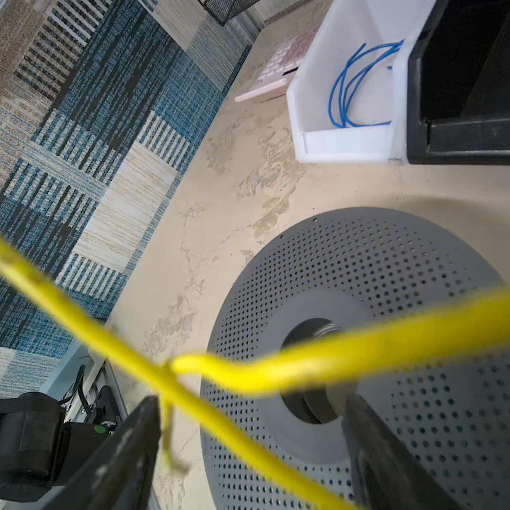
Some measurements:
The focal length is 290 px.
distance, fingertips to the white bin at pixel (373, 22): 15 in.
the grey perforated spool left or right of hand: Right.
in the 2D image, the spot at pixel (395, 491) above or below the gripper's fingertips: Below.
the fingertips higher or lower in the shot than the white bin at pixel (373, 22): Lower.
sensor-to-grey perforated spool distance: 7 in.
